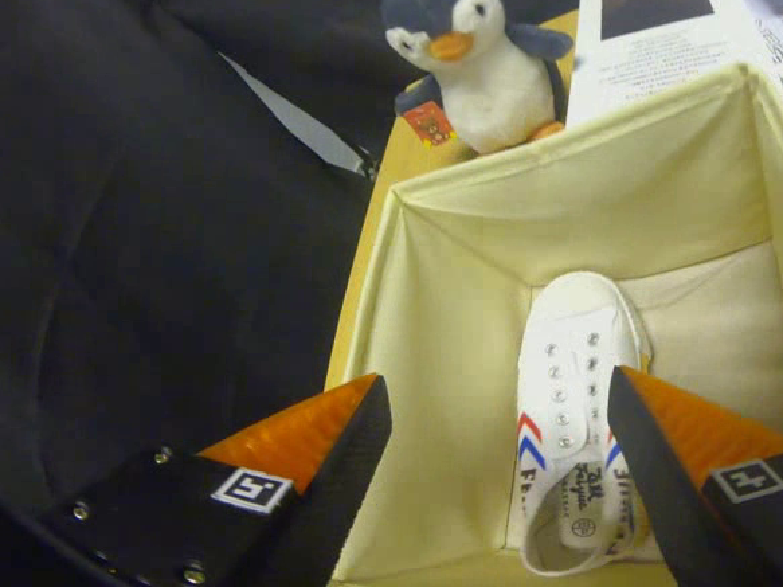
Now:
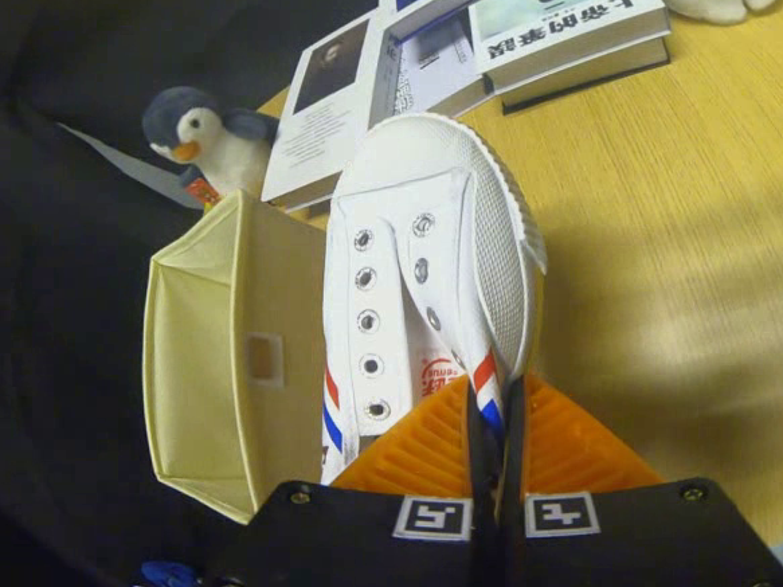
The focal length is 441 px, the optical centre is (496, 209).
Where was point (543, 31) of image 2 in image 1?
out of view
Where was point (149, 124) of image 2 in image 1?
[400, 1]
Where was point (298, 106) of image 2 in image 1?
[609, 33]
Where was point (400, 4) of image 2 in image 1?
out of view
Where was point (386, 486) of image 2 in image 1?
on the gripper
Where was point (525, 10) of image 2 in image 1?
out of view
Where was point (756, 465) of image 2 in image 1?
out of view
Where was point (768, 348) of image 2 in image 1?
out of view
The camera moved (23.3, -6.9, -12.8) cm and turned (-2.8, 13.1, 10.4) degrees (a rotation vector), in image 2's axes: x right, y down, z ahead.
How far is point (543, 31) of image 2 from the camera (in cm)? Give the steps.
In image 1: out of view, so can't triangulate
Estimated depth ≈ 33.5 cm
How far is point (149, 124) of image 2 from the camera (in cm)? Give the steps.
In image 1: (400, 1)
Lens distortion: too large to triangulate
Estimated depth ≈ 39.8 cm
